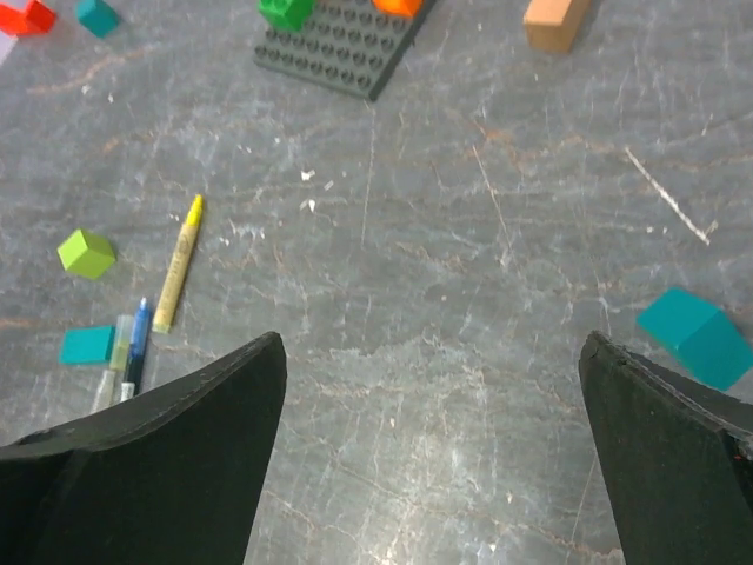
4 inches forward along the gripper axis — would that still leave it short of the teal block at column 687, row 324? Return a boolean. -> false
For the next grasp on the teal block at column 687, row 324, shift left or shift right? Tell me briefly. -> My answer: right.
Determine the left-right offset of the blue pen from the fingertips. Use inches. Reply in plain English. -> 8.3 inches to the left to line up with the blue pen.
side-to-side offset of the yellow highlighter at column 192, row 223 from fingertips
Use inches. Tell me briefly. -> About 7.1 inches to the left, I think.
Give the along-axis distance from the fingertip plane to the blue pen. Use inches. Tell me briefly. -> Around 4.8 inches to go.
